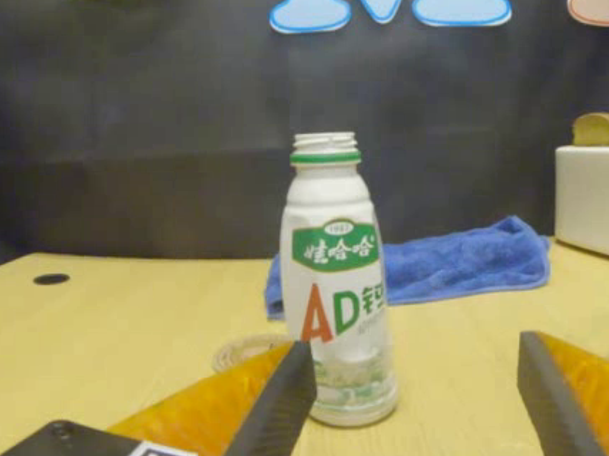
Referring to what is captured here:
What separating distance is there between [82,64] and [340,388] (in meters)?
0.670

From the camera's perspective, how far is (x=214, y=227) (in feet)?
2.284

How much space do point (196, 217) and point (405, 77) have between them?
0.396 meters

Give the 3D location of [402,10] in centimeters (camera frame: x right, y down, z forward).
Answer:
(13.4, -36.0, 58.3)

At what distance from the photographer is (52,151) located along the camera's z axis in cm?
68.6

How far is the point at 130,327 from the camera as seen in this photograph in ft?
1.560

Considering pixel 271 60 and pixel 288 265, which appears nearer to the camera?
pixel 288 265

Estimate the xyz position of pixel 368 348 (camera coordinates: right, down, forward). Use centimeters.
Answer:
(3.6, 8.5, 27.2)

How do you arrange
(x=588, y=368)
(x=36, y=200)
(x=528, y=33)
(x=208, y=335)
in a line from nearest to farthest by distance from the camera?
1. (x=588, y=368)
2. (x=208, y=335)
3. (x=528, y=33)
4. (x=36, y=200)

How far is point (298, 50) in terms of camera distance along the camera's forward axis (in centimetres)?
61.0

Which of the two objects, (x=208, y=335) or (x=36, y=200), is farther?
(x=36, y=200)

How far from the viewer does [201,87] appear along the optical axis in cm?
63.5

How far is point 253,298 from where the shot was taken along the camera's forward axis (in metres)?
0.550

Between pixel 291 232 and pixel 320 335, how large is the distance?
7.3 cm

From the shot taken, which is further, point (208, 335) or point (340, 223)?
point (208, 335)

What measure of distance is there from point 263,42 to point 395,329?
0.479 meters

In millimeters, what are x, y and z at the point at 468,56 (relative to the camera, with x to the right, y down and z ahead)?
(238, -287, 594)

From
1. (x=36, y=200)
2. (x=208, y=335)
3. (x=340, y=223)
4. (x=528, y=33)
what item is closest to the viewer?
(x=340, y=223)

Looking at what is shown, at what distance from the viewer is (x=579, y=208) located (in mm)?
555

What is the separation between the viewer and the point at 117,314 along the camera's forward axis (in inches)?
20.08

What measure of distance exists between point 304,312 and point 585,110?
61.6 cm

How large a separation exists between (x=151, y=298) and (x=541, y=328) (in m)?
0.449

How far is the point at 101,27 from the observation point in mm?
629
